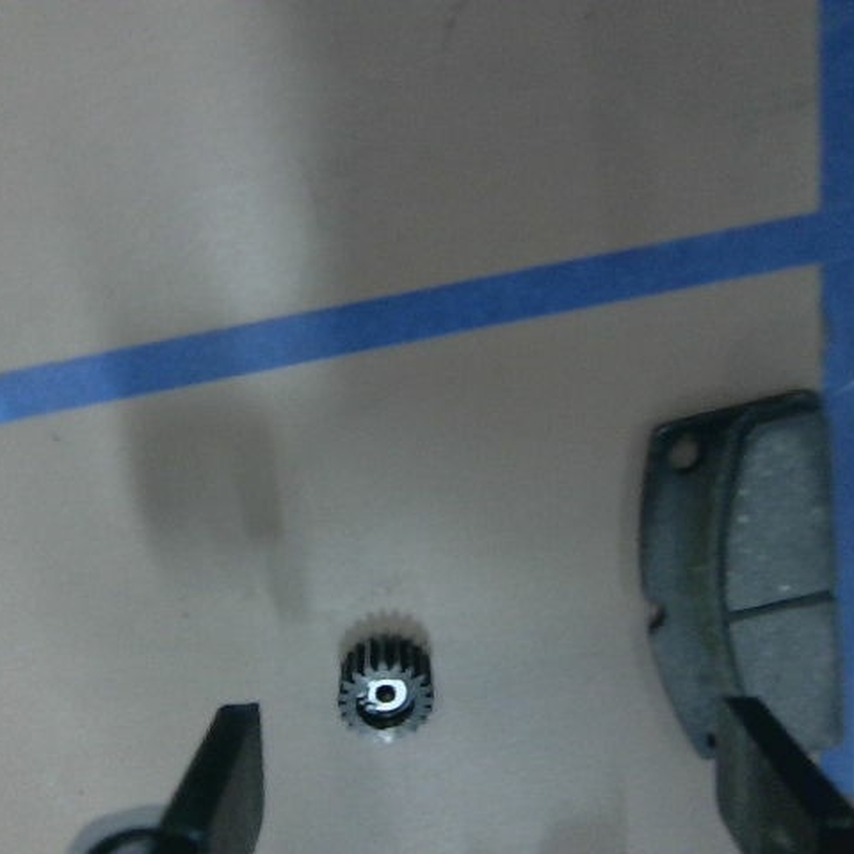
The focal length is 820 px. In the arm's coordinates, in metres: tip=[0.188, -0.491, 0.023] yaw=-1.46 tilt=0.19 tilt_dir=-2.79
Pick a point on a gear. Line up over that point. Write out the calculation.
Gear: at (386, 671)
Spot straight below the gripper: (468, 636)
Error right in the image ≈ -0.018 m
Error up in the image ≈ -0.003 m
Image right, in the arm's axes = (cos(yaw), sin(yaw)) = (cos(-1.46), sin(-1.46)) = (0.111, -0.994)
Image up, in the arm's axes = (-sin(yaw), cos(yaw)) = (0.994, 0.111)
Move = error right * image right + error up * image up = -0.018 * (0.111, -0.994) + (-0.003) * (0.994, 0.111) = (-0.005, 0.018) m
New position = tip + move = (0.188, -0.491) + (-0.005, 0.018) = (0.183, -0.473) m
Distance to move = sqrt((-0.005)^2 + 0.018^2) = 0.019 m
Lined up to begin with (within 0.02 m)? 0.019 < 0.02, so yes
